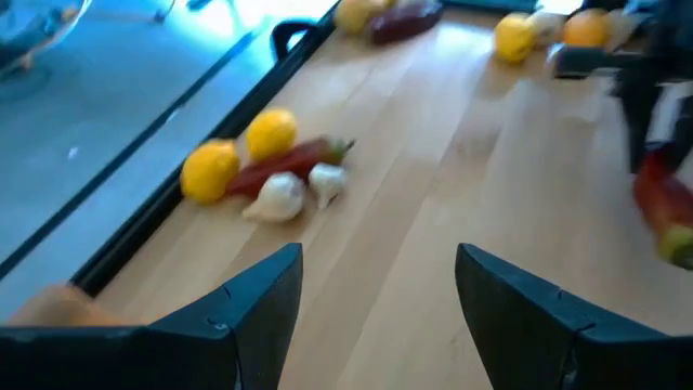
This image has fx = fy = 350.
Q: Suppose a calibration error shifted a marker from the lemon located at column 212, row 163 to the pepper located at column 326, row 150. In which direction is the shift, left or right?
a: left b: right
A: b
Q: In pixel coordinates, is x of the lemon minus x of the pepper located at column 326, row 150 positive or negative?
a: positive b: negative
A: b
